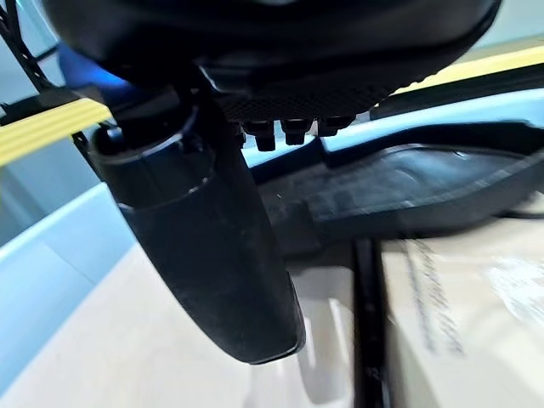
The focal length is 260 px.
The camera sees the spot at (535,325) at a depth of 0.105 metres.
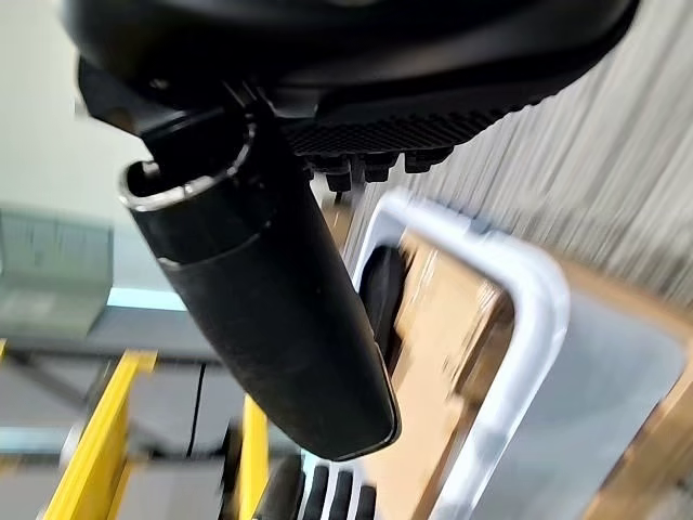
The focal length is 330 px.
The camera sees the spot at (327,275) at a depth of 0.072 metres.
